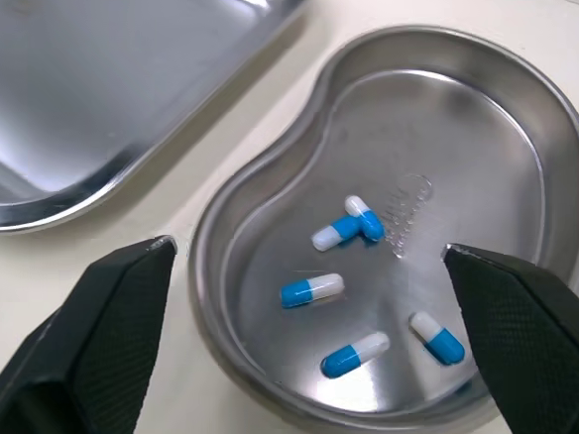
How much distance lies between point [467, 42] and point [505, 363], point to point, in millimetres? 156 mm
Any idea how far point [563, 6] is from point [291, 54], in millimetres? 174 mm
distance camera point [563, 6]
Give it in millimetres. 239 mm
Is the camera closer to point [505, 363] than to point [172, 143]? Yes
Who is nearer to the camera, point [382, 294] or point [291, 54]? Point [382, 294]
